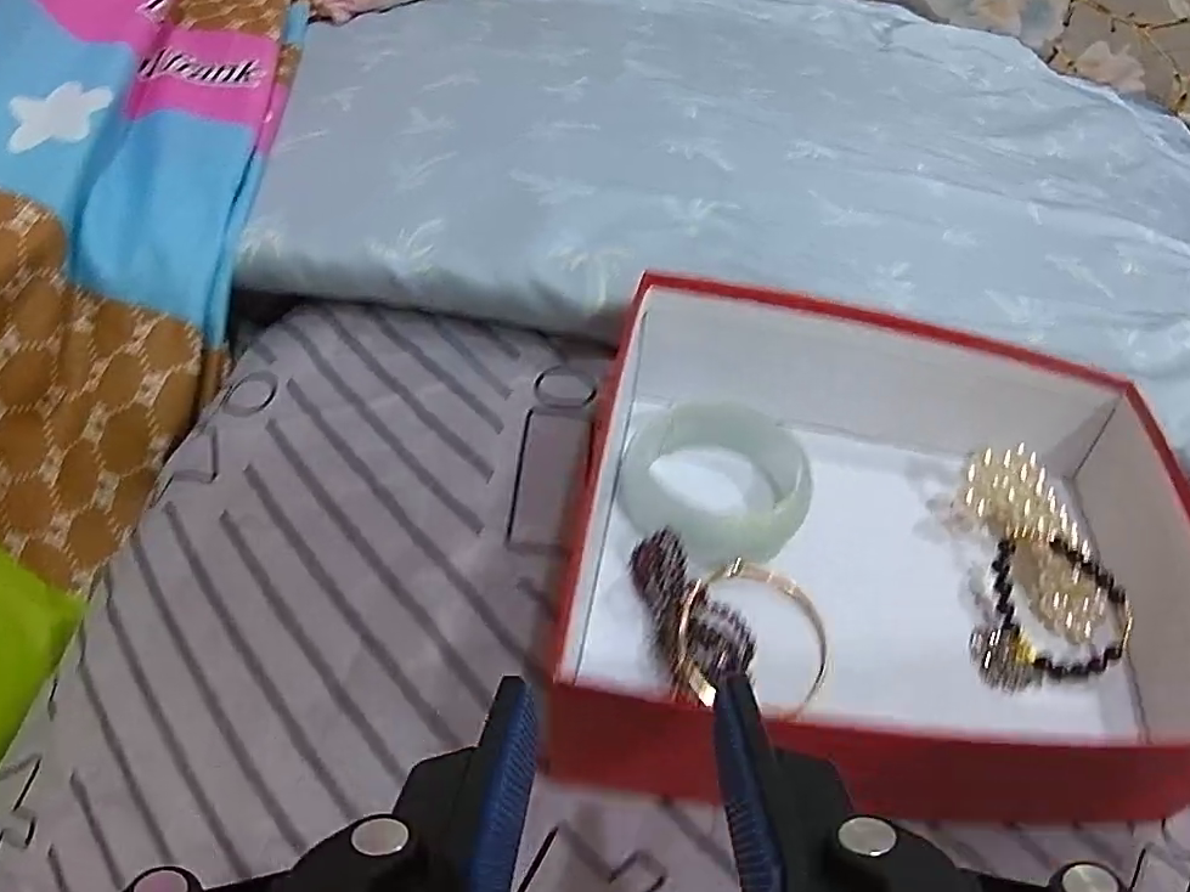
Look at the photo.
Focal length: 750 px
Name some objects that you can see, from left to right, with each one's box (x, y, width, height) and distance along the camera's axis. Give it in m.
pale jade bangle: [617, 402, 195, 169], 0.260 m
dark brown bead bracelet: [630, 529, 125, 160], 0.243 m

